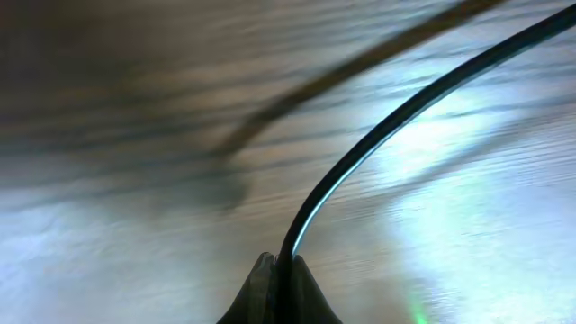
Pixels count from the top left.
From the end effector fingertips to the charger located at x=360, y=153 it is 1.7 inches.
